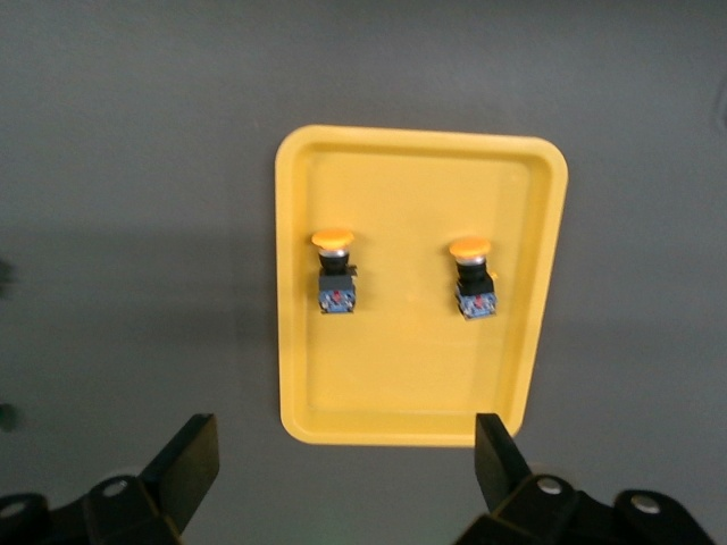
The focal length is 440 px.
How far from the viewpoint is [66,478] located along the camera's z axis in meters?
0.530

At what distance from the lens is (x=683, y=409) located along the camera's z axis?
520mm

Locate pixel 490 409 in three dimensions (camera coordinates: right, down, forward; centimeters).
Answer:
(14.4, 15.8, 51.2)

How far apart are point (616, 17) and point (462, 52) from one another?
0.456 feet

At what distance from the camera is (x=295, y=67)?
395mm

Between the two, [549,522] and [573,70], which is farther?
[573,70]

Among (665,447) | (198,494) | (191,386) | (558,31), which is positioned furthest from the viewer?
(665,447)

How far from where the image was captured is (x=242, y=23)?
0.382 metres

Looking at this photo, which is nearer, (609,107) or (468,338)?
(609,107)

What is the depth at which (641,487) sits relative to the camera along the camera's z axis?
1.827ft

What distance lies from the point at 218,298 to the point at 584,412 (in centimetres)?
44.1

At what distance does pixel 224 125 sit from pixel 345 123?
0.372 feet

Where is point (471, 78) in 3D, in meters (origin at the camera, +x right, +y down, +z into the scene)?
(0.096, -0.179, 0.401)

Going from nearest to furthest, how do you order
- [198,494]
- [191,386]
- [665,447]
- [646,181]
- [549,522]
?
[549,522], [198,494], [646,181], [191,386], [665,447]

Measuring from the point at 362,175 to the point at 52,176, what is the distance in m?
0.298

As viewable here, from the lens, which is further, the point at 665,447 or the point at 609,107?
the point at 665,447

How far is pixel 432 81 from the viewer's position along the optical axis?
40.0cm

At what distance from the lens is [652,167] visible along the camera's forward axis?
43.0 centimetres

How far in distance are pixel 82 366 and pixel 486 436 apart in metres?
0.499

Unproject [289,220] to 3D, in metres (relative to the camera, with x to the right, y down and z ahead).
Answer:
(-0.072, -0.050, 0.409)

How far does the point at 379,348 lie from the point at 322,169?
200 millimetres

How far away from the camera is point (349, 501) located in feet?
1.812

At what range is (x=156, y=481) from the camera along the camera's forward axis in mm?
114
